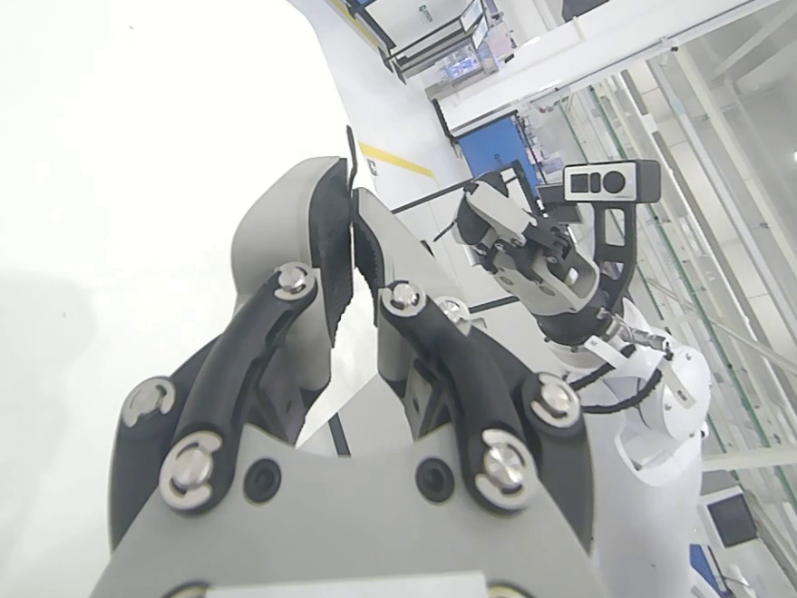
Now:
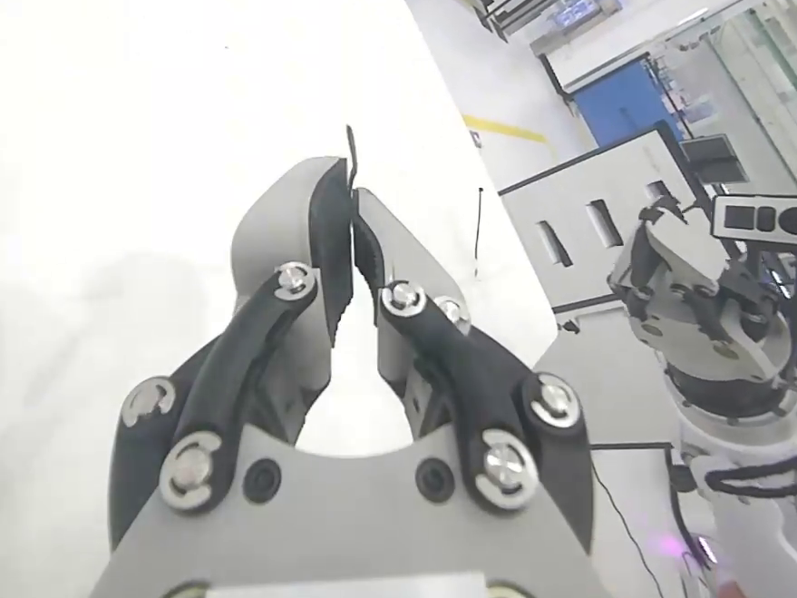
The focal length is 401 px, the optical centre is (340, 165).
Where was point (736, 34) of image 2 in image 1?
[580, 104]
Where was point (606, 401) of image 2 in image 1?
hidden
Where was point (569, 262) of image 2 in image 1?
hidden
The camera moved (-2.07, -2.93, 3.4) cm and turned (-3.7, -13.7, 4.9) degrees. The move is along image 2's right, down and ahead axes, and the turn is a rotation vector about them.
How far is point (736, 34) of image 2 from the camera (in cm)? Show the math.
Match in image 1: (580, 104)
Lens distortion: small
Corrected for the turn = (580, 104) rotated by (3.7, 13.7, -4.9) degrees = (732, 32)
Disparity in x = 732 − 736 = -4 px, too small to triangulate
Depth by eye ≈ 326.5 cm
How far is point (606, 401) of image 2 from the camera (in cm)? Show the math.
Match in image 1: hidden, so can't triangulate
Depth by eye ≈ 104.3 cm
